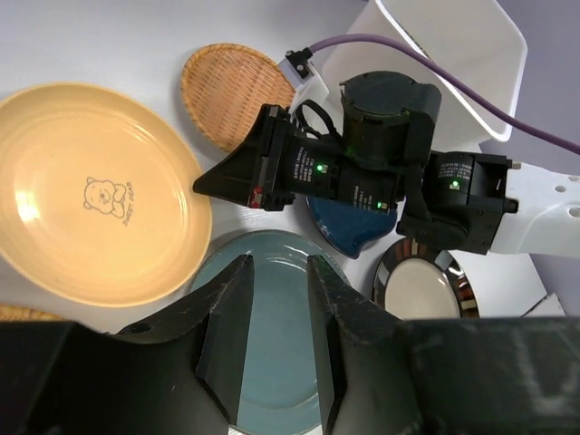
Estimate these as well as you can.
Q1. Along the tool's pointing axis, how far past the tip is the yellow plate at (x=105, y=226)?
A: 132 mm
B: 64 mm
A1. A

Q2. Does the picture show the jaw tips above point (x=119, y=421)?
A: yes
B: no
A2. A

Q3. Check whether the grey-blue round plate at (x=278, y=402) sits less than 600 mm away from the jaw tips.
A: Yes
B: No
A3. A

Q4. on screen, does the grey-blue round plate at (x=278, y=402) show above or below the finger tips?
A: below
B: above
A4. A

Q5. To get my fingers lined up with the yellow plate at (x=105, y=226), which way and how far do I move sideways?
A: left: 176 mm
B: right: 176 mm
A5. A

